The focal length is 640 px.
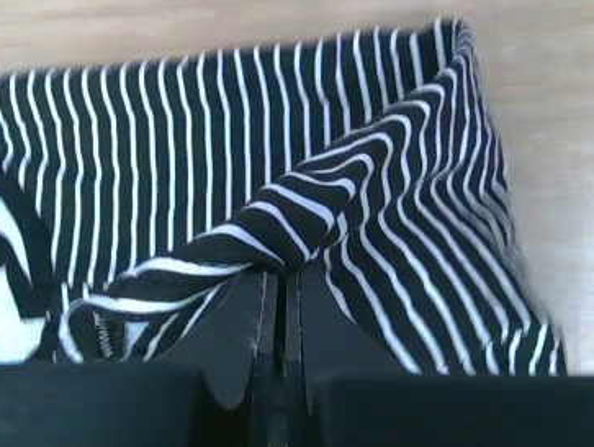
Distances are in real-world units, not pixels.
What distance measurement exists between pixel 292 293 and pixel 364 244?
0.361 ft

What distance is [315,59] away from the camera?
27.9 centimetres

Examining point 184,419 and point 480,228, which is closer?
point 184,419

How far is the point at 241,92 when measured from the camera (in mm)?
290

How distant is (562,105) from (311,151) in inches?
4.18

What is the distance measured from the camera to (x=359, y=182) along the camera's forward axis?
0.671 feet

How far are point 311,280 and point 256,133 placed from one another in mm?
175

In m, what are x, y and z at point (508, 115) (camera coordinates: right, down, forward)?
(0.088, -0.045, 0.265)

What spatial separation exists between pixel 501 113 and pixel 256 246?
0.161m

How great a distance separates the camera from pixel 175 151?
302 mm

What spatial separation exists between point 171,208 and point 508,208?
153 millimetres

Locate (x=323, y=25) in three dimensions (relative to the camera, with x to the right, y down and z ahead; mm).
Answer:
(12, -87, 279)

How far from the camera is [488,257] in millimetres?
251

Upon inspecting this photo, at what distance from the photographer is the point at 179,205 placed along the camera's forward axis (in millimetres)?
304

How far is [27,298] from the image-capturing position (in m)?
0.323

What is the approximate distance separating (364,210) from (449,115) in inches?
2.45

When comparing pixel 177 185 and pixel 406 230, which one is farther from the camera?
pixel 177 185

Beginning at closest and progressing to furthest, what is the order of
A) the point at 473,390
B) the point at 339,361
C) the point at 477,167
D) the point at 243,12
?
the point at 473,390 → the point at 339,361 → the point at 477,167 → the point at 243,12

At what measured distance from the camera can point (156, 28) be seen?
0.974ft

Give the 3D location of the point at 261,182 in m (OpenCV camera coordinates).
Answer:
(-0.016, -0.019, 0.292)

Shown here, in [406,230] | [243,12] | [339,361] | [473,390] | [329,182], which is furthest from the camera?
[243,12]

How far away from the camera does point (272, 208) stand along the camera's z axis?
16.2cm

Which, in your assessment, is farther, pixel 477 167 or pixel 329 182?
pixel 477 167
